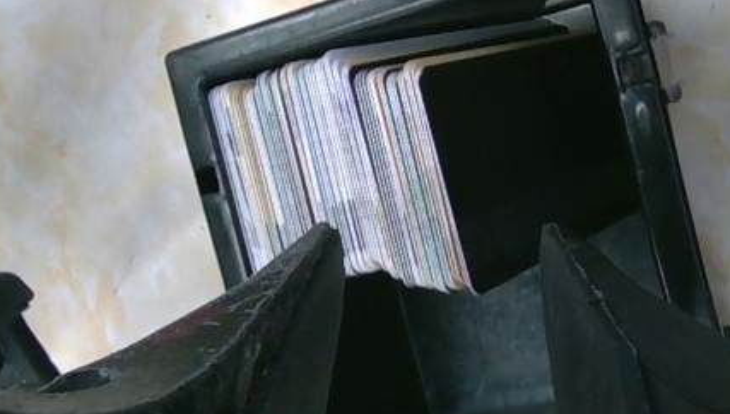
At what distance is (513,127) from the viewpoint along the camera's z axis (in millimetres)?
183

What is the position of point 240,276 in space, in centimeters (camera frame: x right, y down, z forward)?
(-3.2, 1.8, 20.4)

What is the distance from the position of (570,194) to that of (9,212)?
253 mm

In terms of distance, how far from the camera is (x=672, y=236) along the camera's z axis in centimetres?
15.8

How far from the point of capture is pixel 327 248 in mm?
134

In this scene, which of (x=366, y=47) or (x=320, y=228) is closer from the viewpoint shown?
(x=320, y=228)

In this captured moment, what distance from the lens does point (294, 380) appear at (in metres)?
0.109

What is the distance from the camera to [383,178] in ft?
0.580

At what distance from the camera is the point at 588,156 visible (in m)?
0.204

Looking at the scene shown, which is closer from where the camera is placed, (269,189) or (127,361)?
(127,361)

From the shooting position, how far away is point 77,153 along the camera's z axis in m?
0.319

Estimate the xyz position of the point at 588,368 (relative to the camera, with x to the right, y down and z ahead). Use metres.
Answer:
(0.030, 0.022, 0.099)

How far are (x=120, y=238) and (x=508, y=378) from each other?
0.167 metres

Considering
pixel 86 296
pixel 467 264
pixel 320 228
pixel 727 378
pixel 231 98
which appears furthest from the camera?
pixel 86 296

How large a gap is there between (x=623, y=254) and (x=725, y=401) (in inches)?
7.01

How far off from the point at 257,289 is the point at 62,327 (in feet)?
0.853

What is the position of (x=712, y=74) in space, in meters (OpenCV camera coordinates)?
(0.105, -0.040, 0.210)

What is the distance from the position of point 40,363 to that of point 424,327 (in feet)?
0.607

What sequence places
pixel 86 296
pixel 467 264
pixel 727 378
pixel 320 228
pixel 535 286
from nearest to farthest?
pixel 727 378 → pixel 320 228 → pixel 467 264 → pixel 535 286 → pixel 86 296

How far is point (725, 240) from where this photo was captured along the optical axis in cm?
21.8

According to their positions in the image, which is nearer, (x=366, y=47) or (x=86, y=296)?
(x=366, y=47)

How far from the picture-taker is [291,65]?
0.635 ft

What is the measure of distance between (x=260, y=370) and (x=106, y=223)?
24.7 cm
